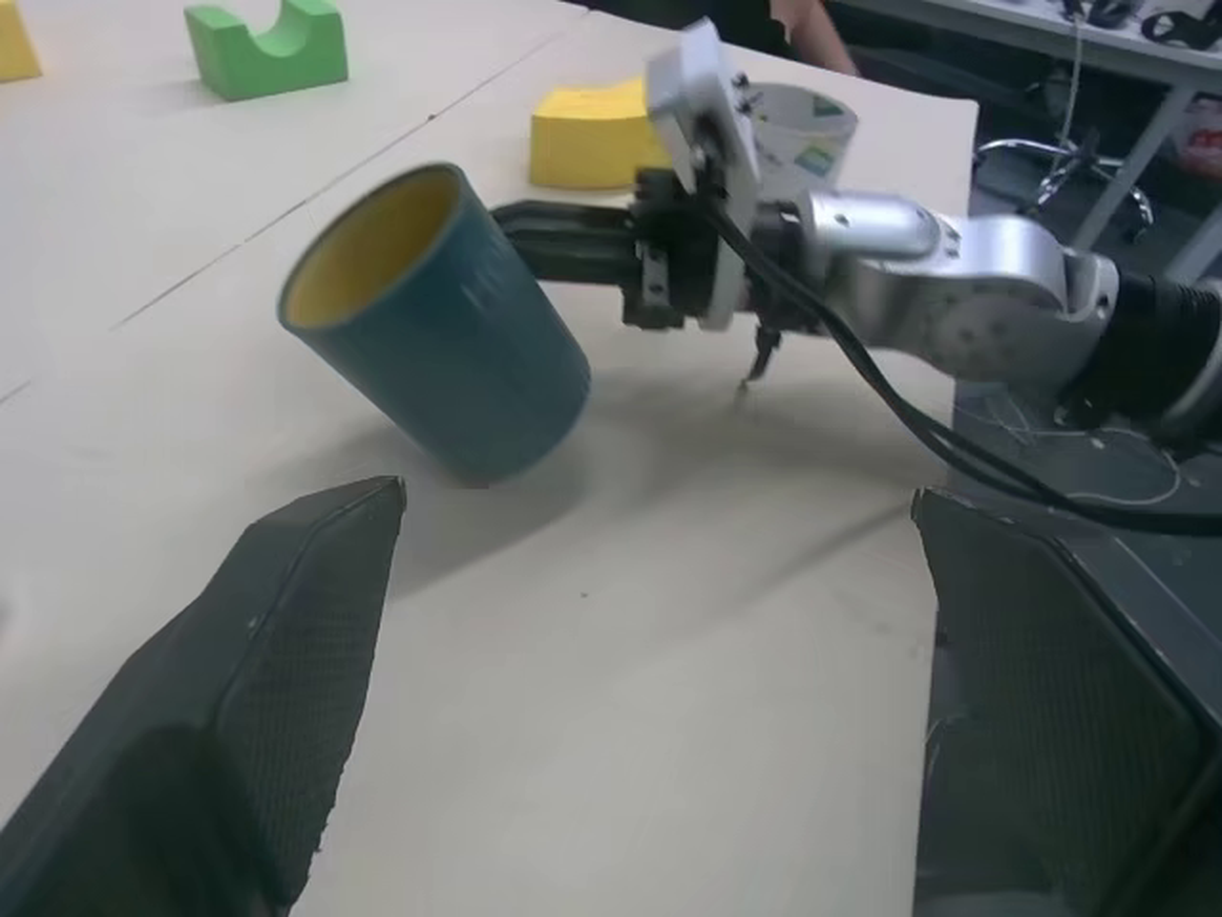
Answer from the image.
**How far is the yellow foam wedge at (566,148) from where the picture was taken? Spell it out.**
Forty-eight centimetres.

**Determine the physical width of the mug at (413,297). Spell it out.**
Seven centimetres.

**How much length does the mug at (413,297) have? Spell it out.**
Twelve centimetres.

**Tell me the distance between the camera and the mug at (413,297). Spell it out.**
Twenty-four centimetres.

